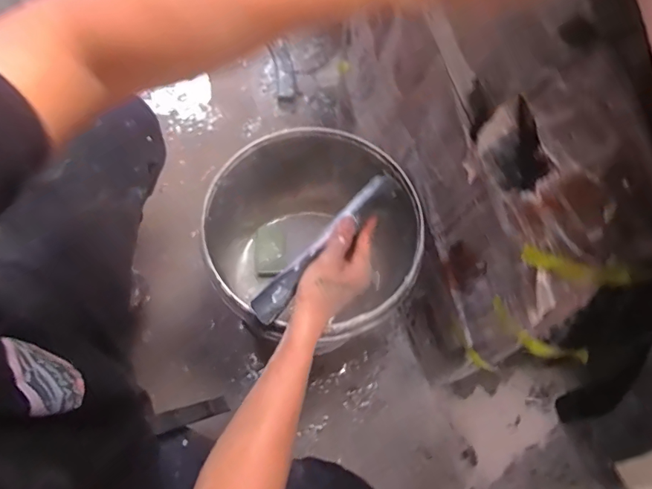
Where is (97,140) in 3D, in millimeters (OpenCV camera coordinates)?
(-304, -139, 576)

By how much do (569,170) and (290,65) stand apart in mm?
892

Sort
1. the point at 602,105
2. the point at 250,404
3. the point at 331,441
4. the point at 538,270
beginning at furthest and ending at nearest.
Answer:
the point at 331,441 > the point at 250,404 > the point at 538,270 > the point at 602,105

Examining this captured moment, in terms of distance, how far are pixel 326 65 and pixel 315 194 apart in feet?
1.527

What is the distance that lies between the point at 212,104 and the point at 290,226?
45.0 centimetres

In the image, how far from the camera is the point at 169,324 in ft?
2.974

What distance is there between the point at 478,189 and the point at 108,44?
398mm

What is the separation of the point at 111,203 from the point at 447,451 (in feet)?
2.350

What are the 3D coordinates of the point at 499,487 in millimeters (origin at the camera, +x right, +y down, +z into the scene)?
(317, 444, 793)

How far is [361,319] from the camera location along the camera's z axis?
548 millimetres

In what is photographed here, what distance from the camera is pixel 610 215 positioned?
14.59 inches

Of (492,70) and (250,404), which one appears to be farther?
(250,404)

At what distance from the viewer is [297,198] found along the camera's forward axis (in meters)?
0.839

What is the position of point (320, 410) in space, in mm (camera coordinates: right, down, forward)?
(-10, 319, 831)

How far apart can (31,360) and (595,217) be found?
451mm

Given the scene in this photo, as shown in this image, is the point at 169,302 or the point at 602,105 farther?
the point at 169,302

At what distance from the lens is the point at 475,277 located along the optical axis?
0.571 metres

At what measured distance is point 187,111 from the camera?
3.534ft

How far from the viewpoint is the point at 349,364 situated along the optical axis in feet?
2.836

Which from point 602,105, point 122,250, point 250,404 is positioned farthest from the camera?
point 122,250

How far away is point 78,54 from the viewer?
0.277 meters

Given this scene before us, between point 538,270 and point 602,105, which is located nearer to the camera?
point 602,105

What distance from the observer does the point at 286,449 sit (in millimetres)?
453
